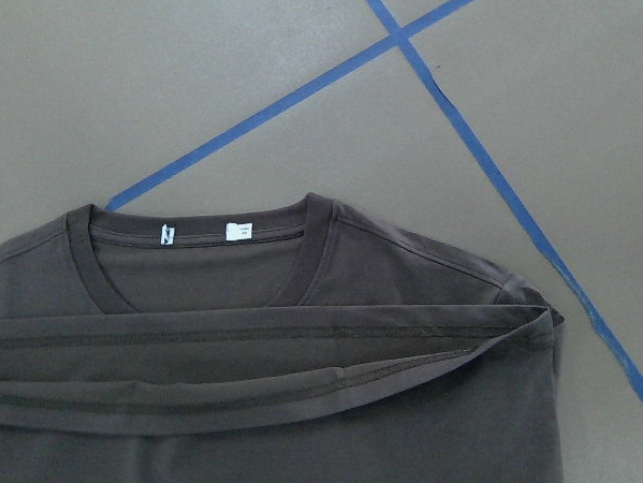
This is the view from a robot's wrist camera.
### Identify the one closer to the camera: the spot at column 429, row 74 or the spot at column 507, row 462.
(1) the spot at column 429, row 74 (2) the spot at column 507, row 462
2

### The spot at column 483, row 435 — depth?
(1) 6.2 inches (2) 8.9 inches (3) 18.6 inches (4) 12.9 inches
4

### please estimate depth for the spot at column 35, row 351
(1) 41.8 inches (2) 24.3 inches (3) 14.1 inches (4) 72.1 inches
3

